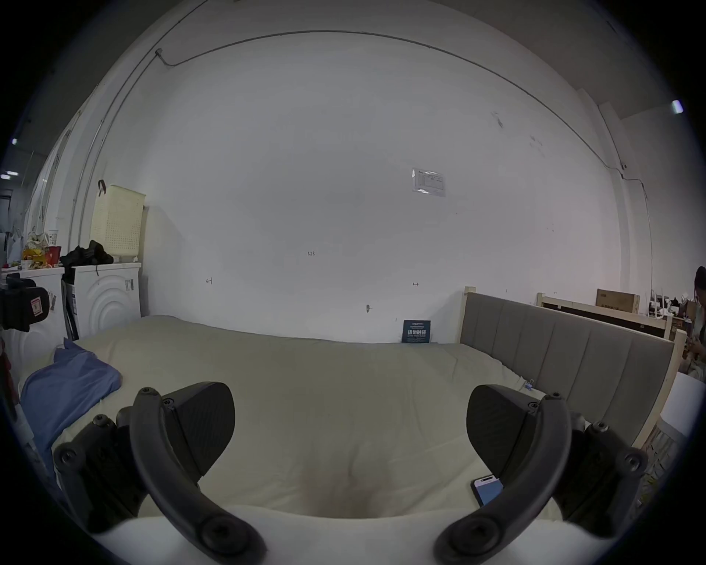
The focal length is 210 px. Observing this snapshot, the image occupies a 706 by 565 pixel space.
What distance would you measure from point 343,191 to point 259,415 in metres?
1.118

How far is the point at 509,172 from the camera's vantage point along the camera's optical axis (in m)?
1.171

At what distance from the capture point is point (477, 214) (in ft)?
3.881

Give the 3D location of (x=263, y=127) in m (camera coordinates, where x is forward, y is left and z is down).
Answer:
(1.034, 0.586, -1.016)

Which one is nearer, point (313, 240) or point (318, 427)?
point (318, 427)

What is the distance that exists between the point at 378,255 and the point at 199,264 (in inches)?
43.78

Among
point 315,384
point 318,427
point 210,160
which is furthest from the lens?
point 210,160

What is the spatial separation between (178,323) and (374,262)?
4.128ft

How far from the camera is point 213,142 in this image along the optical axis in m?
1.010

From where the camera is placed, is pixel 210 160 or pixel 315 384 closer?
pixel 315 384

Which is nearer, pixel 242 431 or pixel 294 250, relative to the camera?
pixel 242 431

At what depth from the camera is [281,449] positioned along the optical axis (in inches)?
13.39

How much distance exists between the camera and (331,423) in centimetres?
45.5

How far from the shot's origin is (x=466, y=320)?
1.090m

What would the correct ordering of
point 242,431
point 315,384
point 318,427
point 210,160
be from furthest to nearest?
point 210,160, point 315,384, point 318,427, point 242,431

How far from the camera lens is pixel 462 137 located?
112.9 centimetres

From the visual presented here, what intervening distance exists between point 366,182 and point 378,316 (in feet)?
2.553

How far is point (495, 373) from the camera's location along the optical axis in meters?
0.646

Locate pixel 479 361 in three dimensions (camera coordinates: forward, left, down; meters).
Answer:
(0.784, -0.566, 0.350)

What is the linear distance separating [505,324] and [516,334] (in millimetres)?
87

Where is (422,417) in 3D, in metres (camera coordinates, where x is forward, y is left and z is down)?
(0.478, -0.191, 0.369)

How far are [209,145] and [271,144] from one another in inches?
19.63

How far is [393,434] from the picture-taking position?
0.420m
